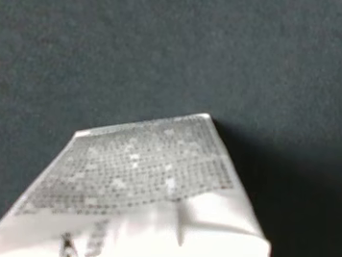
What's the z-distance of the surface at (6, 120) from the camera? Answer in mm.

179

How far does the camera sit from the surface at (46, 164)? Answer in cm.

18.2

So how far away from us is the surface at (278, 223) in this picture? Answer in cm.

18.3

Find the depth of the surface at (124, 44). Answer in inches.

6.9

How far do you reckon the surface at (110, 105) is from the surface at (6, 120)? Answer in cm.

3.1

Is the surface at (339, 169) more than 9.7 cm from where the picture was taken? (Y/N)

Y

